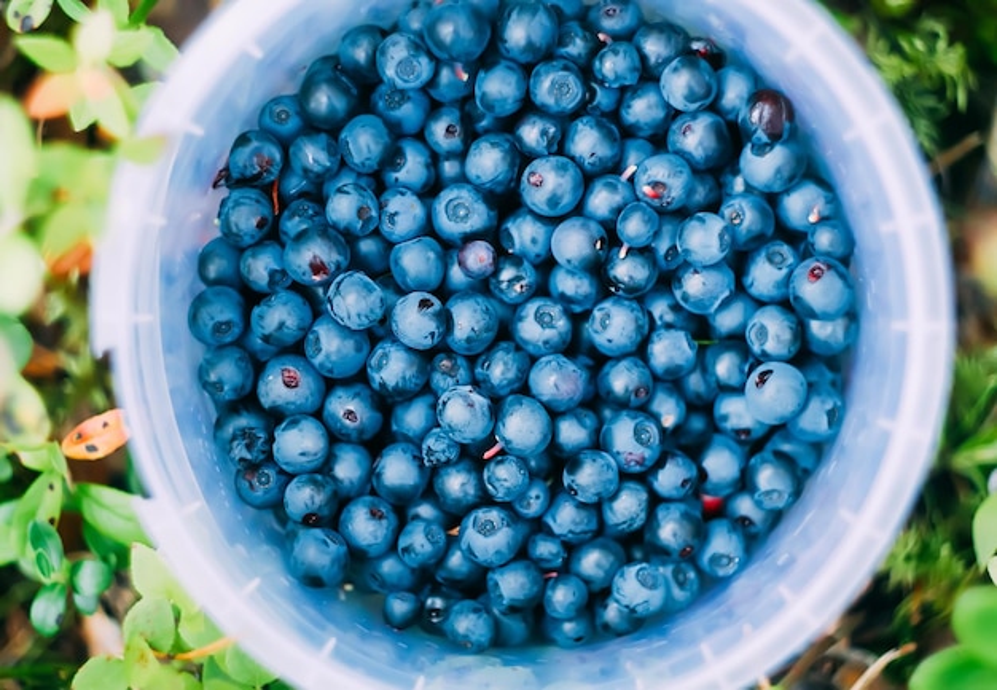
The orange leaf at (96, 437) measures 0.7cm across.
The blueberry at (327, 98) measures 0.9cm across.
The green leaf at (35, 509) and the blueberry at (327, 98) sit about 7.9cm from each other.
